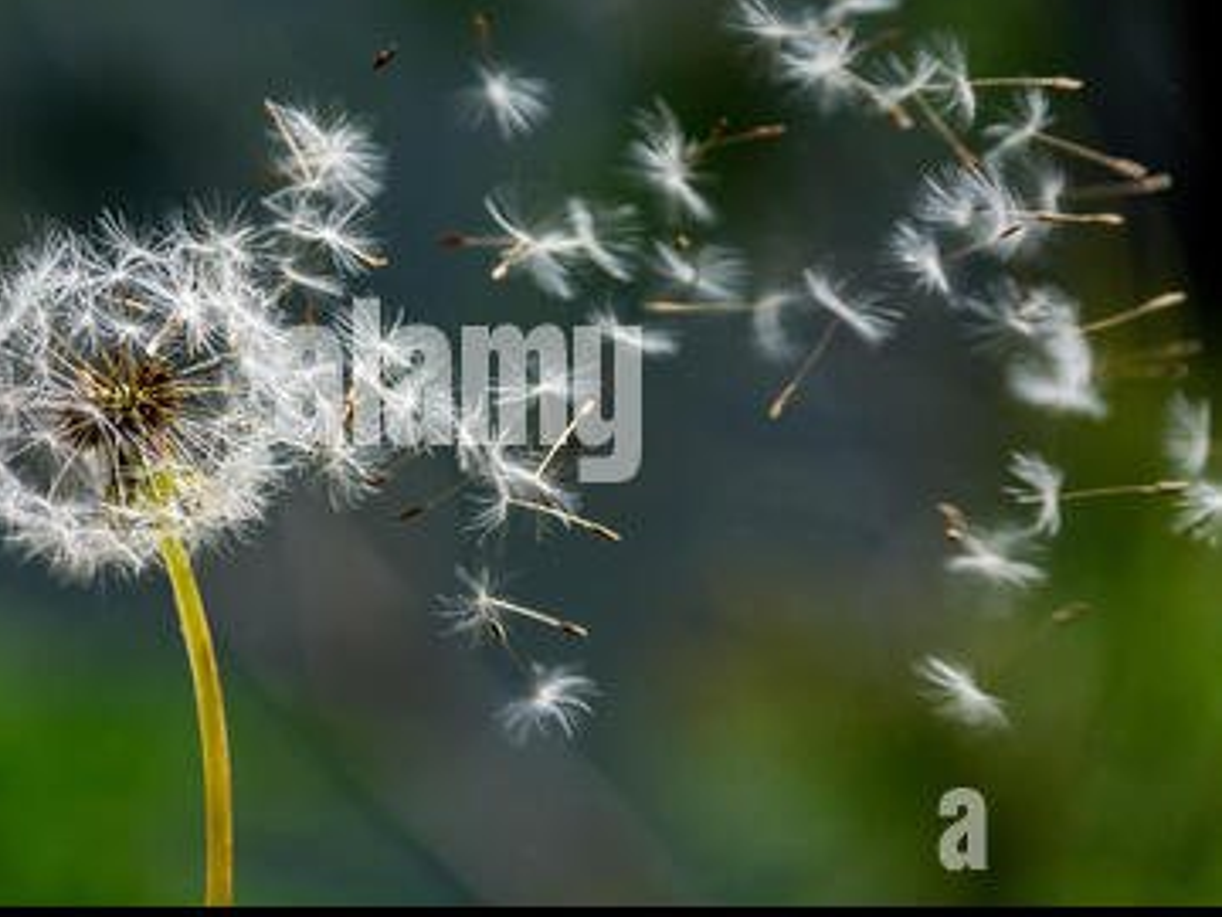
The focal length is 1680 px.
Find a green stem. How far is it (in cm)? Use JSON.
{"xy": [205, 728], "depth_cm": 16.9}
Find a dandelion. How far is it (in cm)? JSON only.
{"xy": [127, 426], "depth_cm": 17.6}
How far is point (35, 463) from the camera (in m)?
0.187
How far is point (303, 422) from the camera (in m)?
0.190
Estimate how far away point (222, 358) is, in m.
0.185
